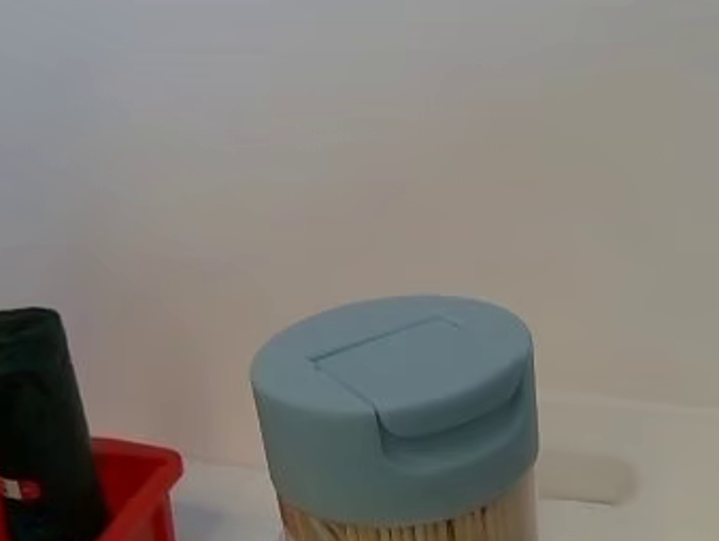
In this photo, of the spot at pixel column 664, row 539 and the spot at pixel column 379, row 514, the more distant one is the spot at pixel column 664, row 539.
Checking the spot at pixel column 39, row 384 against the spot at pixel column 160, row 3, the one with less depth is the spot at pixel column 39, row 384.
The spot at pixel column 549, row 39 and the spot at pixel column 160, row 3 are 0.204 meters apart.
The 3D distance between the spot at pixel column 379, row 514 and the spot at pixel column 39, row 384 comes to 0.280 meters.
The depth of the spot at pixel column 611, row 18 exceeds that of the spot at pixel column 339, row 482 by 0.274 meters.
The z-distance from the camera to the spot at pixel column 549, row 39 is 0.407 meters.
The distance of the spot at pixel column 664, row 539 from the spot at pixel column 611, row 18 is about 0.249 meters.
